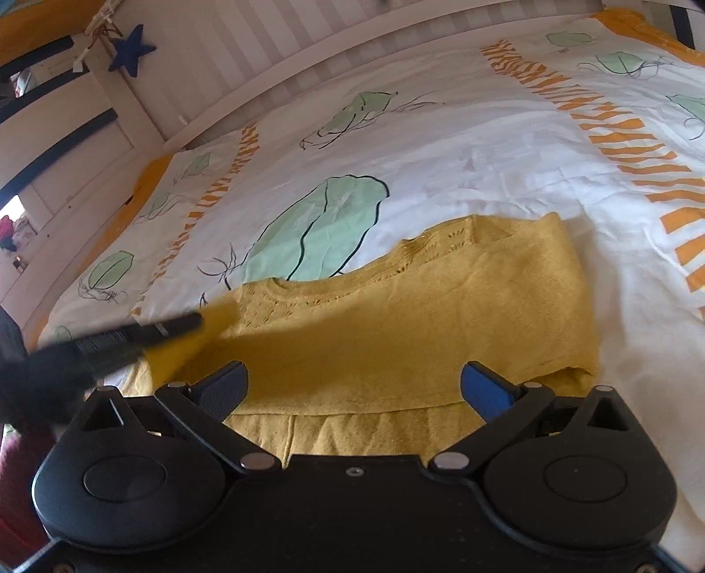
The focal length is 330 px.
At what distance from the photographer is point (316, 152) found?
632 mm

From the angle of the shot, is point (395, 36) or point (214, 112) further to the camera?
point (214, 112)

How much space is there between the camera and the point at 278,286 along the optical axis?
1.156ft

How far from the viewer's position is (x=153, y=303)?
0.490m

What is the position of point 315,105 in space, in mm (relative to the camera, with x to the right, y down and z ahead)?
(-126, -554, 866)

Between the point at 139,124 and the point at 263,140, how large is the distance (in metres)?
0.652

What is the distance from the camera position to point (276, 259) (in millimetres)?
393

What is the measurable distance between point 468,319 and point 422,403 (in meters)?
0.060

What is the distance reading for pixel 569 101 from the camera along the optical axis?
34.1 cm

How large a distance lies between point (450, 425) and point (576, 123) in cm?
37.2

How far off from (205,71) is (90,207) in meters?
0.632

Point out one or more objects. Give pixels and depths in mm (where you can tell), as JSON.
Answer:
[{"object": "blue star", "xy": [130, 49]}, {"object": "mustard-yellow knit sweater", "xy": [419, 309], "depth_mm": 224}, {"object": "sleeve", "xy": [190, 348]}, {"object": "white bed cover", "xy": [463, 154], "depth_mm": 351}, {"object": "white slatted bed rail", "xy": [294, 65], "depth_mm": 862}]

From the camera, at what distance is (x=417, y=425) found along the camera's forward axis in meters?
0.168

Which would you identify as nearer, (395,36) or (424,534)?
(424,534)

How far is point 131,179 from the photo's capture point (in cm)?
97.8

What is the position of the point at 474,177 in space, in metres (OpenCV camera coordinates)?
(0.120, -0.116, 0.308)

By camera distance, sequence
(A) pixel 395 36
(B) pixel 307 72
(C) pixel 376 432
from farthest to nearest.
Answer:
(B) pixel 307 72 → (A) pixel 395 36 → (C) pixel 376 432

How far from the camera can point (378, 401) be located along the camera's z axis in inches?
7.44
